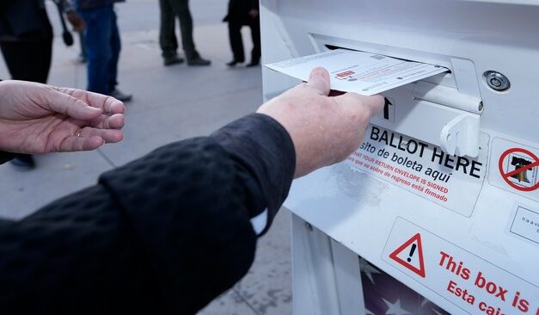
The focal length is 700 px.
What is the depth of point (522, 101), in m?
0.718
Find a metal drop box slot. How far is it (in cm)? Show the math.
Pixel: (429, 100)
Opposite edges: (312, 34), (477, 131)
Size in pixels = sqrt((477 - 312)**2 + (131 - 34)**2) = 191 px
Real size ~ 21.4 cm
Depth = focal length * real size / size in pixels = 700 * 21.4 / 191 = 78.4 cm
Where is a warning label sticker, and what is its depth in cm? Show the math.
Pixel: (423, 168)
Opposite edges: (359, 147), (481, 185)
Size in pixels = sqrt((481 - 359)**2 + (185 - 147)**2) = 128 px
Real size ~ 15.3 cm
Depth = focal length * real size / size in pixels = 700 * 15.3 / 128 = 83.7 cm
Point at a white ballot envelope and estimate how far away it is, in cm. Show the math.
Pixel: (359, 70)
Opposite edges: (265, 64), (445, 71)
Size in pixels = sqrt((445 - 265)**2 + (71 - 64)**2) = 180 px
Real size ~ 20.1 cm
Depth = focal length * real size / size in pixels = 700 * 20.1 / 180 = 78.2 cm
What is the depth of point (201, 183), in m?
0.598
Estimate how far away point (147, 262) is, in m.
0.573
